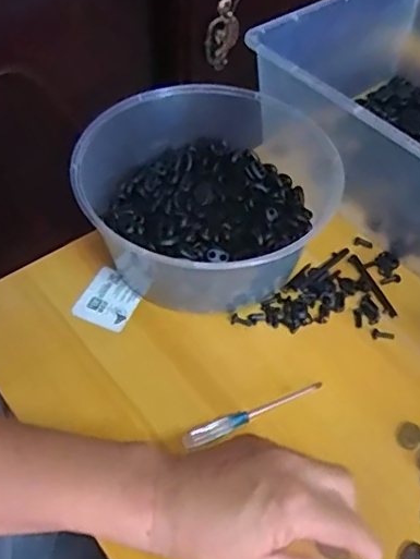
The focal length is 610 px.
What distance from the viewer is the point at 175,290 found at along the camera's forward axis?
20.32 inches

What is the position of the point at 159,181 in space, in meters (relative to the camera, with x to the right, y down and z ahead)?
(-0.050, -0.099, 0.611)

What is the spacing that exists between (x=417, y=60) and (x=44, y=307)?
1.825 feet

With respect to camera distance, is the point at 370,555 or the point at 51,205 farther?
the point at 51,205

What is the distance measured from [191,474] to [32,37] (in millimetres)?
456

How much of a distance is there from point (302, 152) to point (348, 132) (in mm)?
79

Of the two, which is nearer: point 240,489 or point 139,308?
point 240,489

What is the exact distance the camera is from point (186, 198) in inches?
23.93

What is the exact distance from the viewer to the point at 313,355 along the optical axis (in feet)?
1.705

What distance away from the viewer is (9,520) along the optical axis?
0.359 meters

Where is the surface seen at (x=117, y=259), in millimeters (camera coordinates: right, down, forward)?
(-86, -19, 567)

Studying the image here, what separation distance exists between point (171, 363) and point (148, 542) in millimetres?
176

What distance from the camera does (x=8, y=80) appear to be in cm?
62.6

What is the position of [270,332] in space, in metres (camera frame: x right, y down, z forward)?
(0.052, 0.046, 0.534)

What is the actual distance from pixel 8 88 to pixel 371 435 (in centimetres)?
49.0

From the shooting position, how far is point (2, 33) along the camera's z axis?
57.7 centimetres

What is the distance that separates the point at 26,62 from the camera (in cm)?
62.3

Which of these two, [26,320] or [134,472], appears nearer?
[134,472]

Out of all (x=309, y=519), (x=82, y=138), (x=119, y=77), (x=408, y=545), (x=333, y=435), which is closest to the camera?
(x=309, y=519)

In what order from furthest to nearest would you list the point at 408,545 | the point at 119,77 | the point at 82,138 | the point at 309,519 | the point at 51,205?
the point at 51,205 > the point at 119,77 > the point at 82,138 > the point at 408,545 > the point at 309,519

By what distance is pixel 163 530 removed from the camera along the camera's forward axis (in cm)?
35.8

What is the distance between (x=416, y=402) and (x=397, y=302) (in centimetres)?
10.0

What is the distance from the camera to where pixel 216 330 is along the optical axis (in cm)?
53.3
